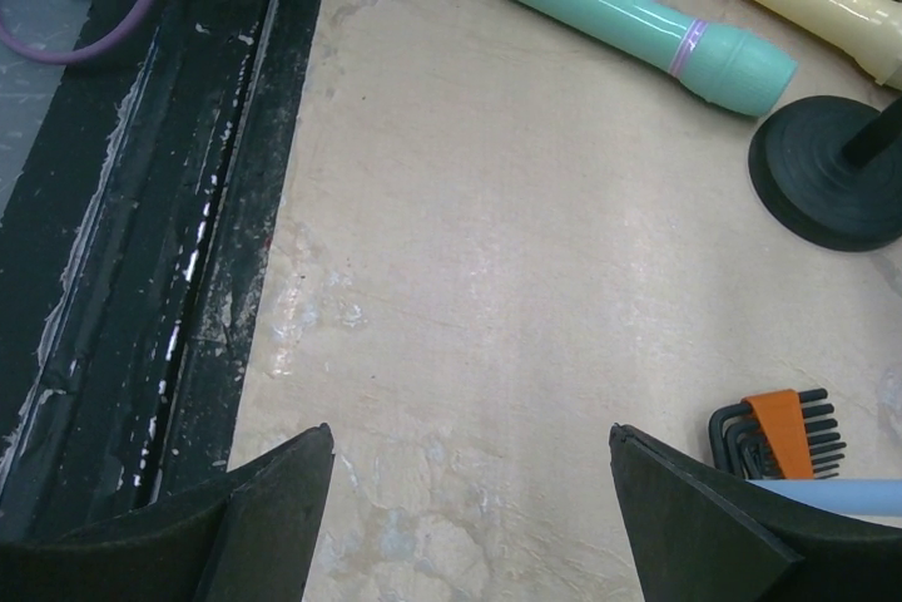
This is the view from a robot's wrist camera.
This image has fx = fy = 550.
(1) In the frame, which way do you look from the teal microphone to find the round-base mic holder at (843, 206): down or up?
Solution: down
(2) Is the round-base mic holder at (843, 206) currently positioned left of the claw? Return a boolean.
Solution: False
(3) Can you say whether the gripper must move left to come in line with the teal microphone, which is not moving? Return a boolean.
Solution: False
